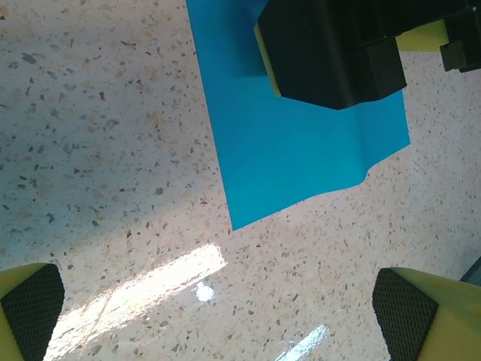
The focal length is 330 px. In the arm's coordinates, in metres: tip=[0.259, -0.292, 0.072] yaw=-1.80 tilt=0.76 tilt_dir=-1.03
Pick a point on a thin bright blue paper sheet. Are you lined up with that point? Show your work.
Thin bright blue paper sheet: at (286, 152)
Spot straight below the gripper: (138, 241)
Offset right in the picture ≈ 0.090 m
Offset up in the picture ≈ 0.042 m
Picture right, in the arm's axes = (cos(yaw), sin(yaw)) = (cos(-1.80), sin(-1.80)) = (-0.227, -0.974)
Picture up, in the arm's axes = (-sin(yaw), cos(yaw)) = (0.974, -0.227)
Move = offset right · picture right + offset up · picture up = 0.090 · (-0.227, -0.974) + 0.042 · (0.974, -0.227) = (0.020, -0.097) m
Goal = tip + move = (0.259, -0.292) + (0.020, -0.097) = (0.279, -0.389) m
Length of the move = √(0.020² + (-0.097)²) = 0.099 m
Lined up (within 0.02 m)? 0.099 ≥ 0.02, so no
